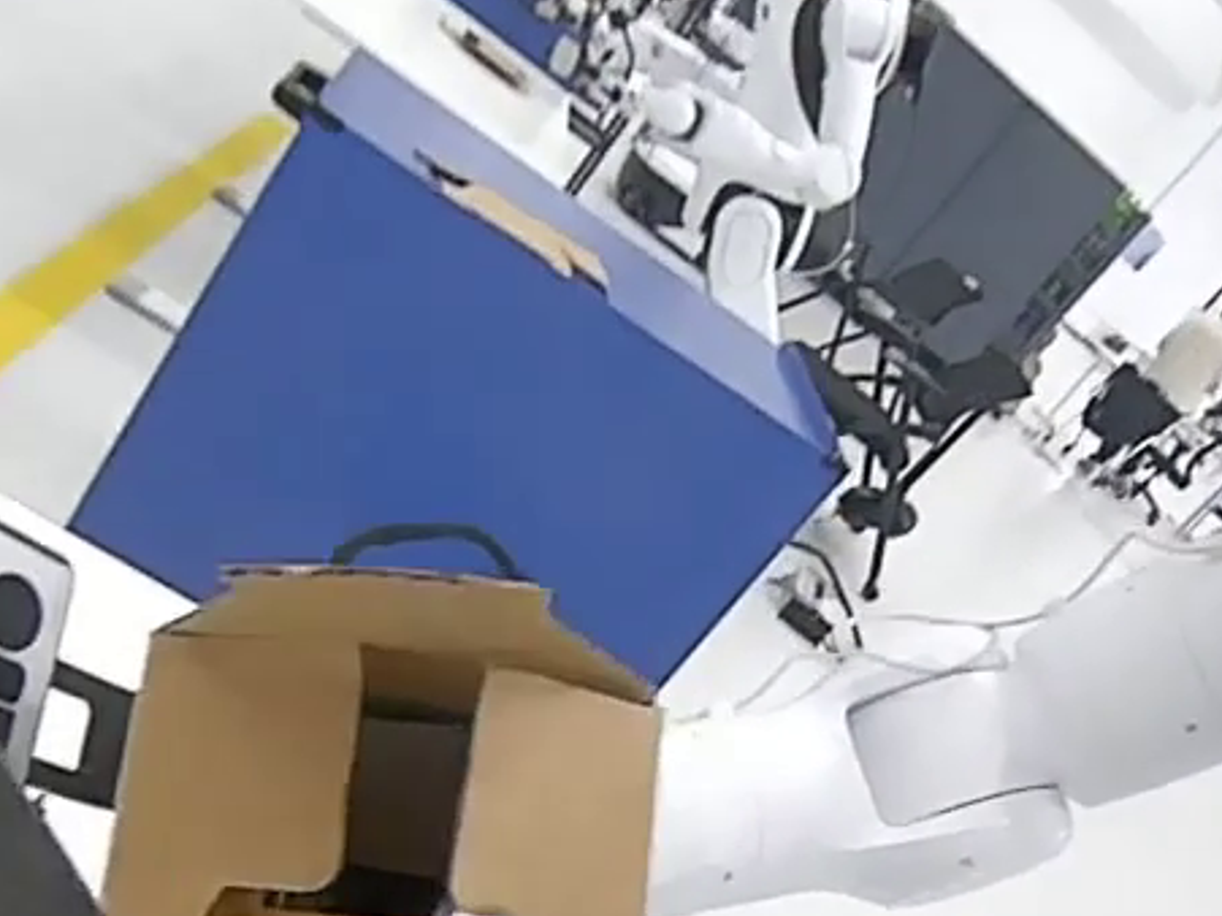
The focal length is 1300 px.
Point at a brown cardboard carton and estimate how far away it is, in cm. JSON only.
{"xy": [386, 808], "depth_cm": 22.6}
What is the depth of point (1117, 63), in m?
6.451
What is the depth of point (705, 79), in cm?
237.8
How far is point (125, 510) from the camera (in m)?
1.292
